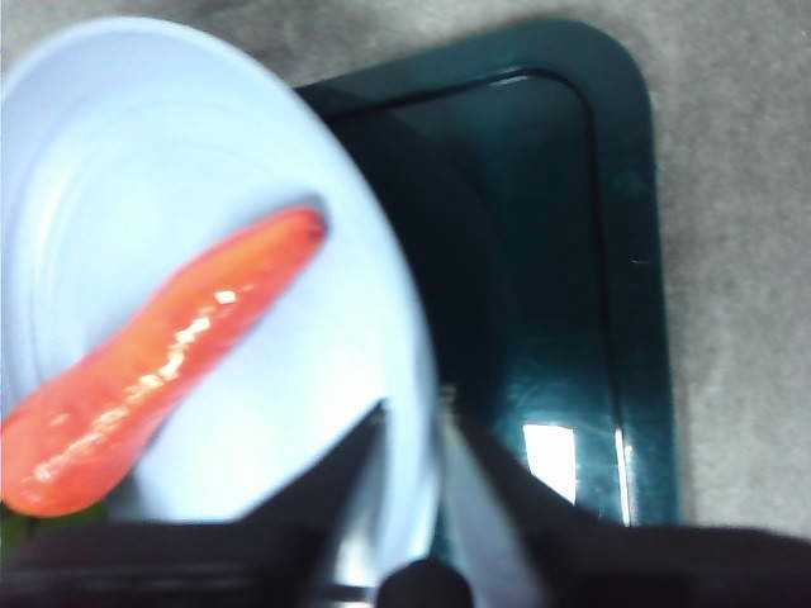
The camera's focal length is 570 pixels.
> Could you tell me the side and height adjustment to line the gripper up with the plate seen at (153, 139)?
Left 86 mm / up 54 mm.
> How far to the left or right of where the gripper is pointing is the dark tray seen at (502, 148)?
Right 22 mm.
> so is the carrot left of the tool tip or what
(Y/N)
Y.
> How much farther forward along the approach axis is the dark tray than the fingertips?
49 mm.
> How far is the carrot beyond where the jaws currently end, along the gripper axis?
46 mm.
